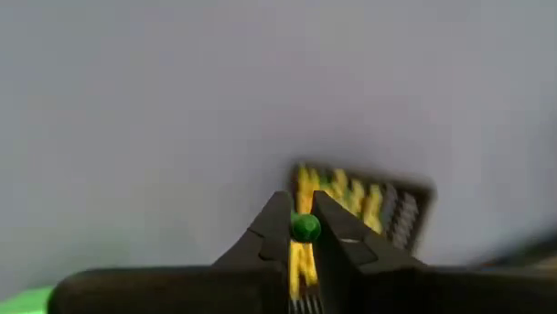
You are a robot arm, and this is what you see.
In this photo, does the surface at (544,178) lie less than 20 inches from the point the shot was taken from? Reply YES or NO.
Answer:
YES
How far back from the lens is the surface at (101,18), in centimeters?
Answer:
20.6 centimeters
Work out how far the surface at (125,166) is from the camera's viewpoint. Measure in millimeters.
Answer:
236 millimeters
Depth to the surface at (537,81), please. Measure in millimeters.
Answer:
255 millimeters
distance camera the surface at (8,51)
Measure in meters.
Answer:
0.205 meters
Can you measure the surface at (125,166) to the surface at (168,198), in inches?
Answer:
1.7 inches
